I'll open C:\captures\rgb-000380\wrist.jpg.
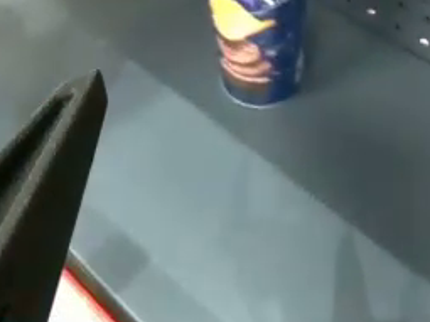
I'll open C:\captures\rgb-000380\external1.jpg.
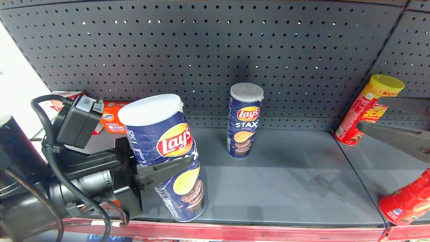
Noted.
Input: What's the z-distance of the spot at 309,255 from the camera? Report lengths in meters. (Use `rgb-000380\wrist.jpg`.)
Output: 0.379 m
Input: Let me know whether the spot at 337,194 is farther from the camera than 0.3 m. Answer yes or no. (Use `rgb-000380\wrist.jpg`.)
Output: Yes
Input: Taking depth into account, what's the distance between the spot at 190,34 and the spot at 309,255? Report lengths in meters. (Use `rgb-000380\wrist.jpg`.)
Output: 0.219 m
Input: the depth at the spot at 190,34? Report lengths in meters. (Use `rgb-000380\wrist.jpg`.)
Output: 0.482 m
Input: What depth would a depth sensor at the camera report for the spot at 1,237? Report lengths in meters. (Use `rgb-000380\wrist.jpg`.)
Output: 0.083 m
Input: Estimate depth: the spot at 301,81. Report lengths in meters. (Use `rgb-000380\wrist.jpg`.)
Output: 0.429 m
